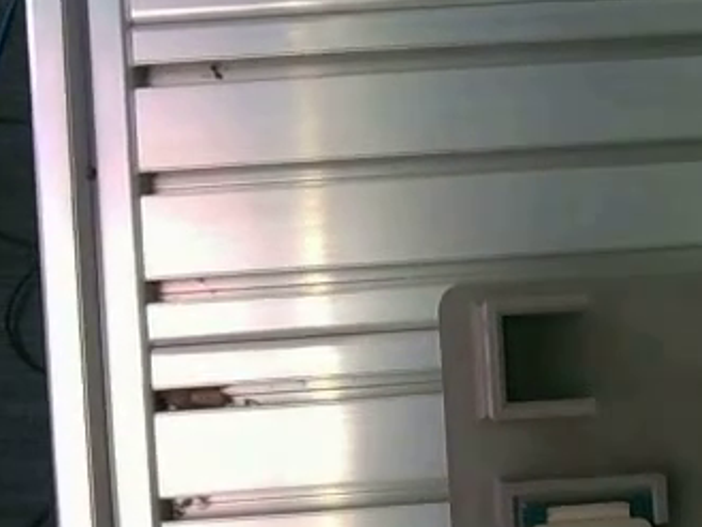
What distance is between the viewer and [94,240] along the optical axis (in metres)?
0.33

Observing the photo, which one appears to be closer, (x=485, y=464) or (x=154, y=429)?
(x=485, y=464)

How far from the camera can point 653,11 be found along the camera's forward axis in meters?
0.31

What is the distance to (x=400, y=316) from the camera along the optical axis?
309 millimetres

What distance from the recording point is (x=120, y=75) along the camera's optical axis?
0.33 meters

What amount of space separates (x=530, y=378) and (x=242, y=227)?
0.12m

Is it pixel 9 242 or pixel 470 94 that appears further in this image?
pixel 9 242

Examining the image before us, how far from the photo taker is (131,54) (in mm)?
330

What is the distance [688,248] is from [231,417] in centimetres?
17.9

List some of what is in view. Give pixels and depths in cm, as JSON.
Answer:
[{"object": "slatted metal table", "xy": [523, 101], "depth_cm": 31.2}]

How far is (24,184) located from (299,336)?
0.98 meters

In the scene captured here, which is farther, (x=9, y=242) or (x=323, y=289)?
(x=9, y=242)

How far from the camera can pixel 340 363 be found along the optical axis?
1.015 feet

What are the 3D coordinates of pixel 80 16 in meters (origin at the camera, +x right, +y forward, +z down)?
(-0.099, 0.336, -0.091)

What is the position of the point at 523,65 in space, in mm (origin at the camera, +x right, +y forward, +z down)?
(64, 315, -73)

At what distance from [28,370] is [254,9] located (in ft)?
3.13

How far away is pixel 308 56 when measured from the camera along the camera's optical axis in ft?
1.06

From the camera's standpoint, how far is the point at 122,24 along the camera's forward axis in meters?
0.33
